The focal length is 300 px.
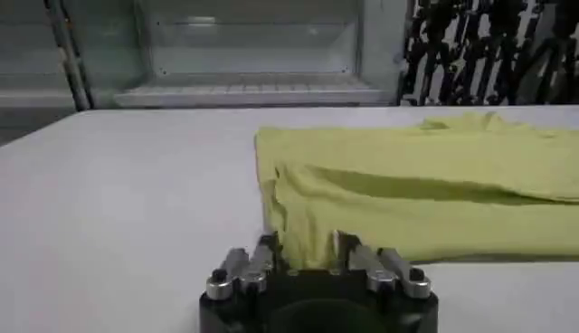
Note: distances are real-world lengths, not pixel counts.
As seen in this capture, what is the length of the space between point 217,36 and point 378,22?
0.652m

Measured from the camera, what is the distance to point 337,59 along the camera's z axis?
52.62 inches

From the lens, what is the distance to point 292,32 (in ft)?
4.175

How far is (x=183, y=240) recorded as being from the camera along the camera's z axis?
0.227 m

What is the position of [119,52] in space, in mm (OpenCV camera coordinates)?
(-605, -420, 1051)

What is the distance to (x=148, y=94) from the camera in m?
0.991

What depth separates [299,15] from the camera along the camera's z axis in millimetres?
1249

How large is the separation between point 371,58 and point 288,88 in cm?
35.7

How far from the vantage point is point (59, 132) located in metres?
0.448

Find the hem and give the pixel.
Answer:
[308, 237]

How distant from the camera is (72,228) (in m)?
0.238

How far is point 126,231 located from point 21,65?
1.513 m

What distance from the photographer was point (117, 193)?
0.945 ft

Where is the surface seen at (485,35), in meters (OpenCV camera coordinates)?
(0.778, -0.537, 1.181)

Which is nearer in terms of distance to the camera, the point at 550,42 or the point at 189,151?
the point at 189,151

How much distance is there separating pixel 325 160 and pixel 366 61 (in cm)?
97.6

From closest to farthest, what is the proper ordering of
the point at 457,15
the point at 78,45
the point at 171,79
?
the point at 78,45, the point at 457,15, the point at 171,79

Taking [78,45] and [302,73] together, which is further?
[302,73]
